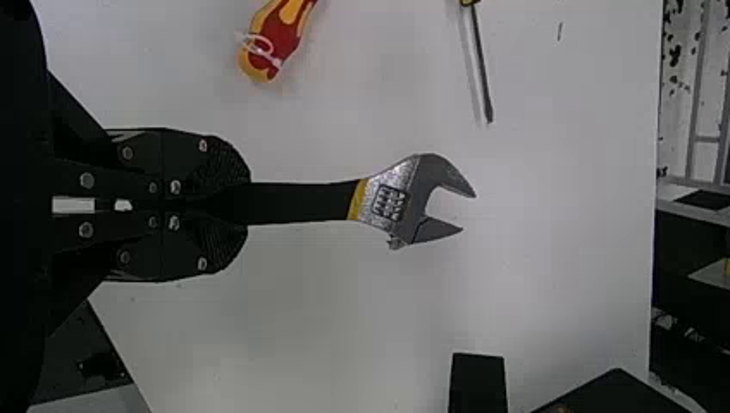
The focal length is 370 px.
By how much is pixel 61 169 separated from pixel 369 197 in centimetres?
13.2

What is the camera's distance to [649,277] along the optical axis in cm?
49.8

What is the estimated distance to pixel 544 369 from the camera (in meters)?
0.471

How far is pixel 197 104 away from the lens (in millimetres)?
267

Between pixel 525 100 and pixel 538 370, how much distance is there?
0.333 meters

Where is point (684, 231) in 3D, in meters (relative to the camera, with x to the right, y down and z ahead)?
(1.501, 0.125, 1.739)

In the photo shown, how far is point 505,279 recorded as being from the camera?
410 millimetres

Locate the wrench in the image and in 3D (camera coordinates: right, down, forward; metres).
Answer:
(391, 202), at (0.014, -0.001, 0.199)

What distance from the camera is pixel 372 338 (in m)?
0.369

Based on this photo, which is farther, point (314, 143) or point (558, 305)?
point (558, 305)

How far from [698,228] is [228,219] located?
7.559 feet

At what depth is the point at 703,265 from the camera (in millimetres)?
1863

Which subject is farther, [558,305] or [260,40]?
[558,305]

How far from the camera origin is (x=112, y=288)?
0.913 ft

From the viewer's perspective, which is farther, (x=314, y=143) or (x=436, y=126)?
(x=436, y=126)

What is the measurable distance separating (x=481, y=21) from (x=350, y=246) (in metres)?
0.230

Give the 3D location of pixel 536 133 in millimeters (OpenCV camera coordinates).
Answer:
(173, -72, 376)

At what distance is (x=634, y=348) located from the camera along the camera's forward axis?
0.525 meters
